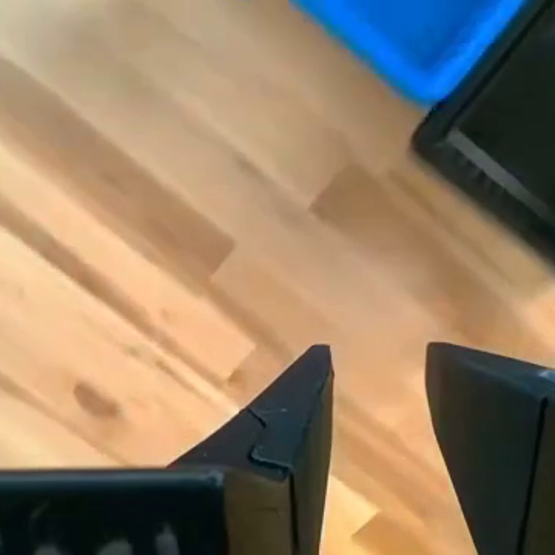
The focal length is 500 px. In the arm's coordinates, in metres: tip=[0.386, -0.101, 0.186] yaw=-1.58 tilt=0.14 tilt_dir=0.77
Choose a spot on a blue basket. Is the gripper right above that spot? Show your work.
Blue basket: at (423, 39)
Where the gripper would land: (385, 227)
Gap right in the picture ≈ 0.016 m
Gap up in the picture ≈ 0.100 m
Picture right, in the arm's axes = (cos(yaw), sin(yaw)) = (cos(-1.58), sin(-1.58)) = (-0.009, -1.000)
Picture up, in the arm's axes = (-sin(yaw), cos(yaw)) = (1.000, -0.009)
Move = gap right × picture right + gap up × picture up = 0.016 × (-0.009, -1.000) + 0.100 × (1.000, -0.009) = (0.100, -0.017) m
Goal = tip + move = (0.386, -0.101) + (0.100, -0.017) = (0.486, -0.118) m
Distance to move = √(0.100² + (-0.017)²) = 0.101 m
Lined up (within 0.02 m)? 0.101 ≥ 0.02, so no
